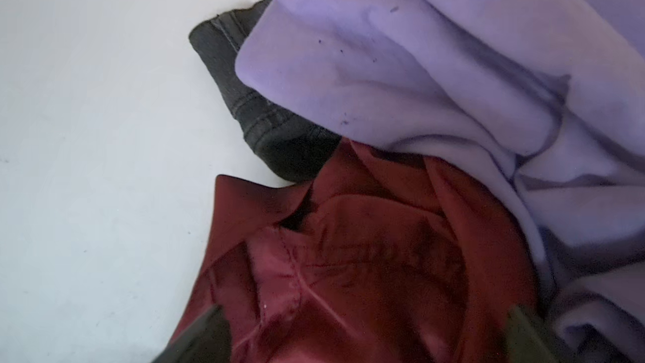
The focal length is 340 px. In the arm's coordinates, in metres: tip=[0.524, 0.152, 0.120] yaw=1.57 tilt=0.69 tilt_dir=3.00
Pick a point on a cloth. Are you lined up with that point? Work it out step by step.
Cloth: pixel (323, 295)
Where the gripper would land if lowered straight down: (354, 298)
Offset right in the image ≈ -0.011 m
Offset up in the image ≈ 0.000 m
Image right, in the arm's axes = (cos(yaw), sin(yaw)) = (cos(1.57), sin(1.57)) = (0.001, 1.000)
Image up, in the arm's axes = (-sin(yaw), cos(yaw)) = (-1.000, 0.001)
Move = offset right × image right + offset up × image up = -0.011 × (0.001, 1.000) + 0.000 × (-1.000, 0.001) = (0.000, -0.011) m
New position = tip + move = (0.524, 0.152) + (0.000, -0.011) = (0.524, 0.141) m
Distance to move = √(0.000² + (-0.011)²) = 0.011 m
Lined up (within 0.02 m)? 0.011 < 0.02, so yes
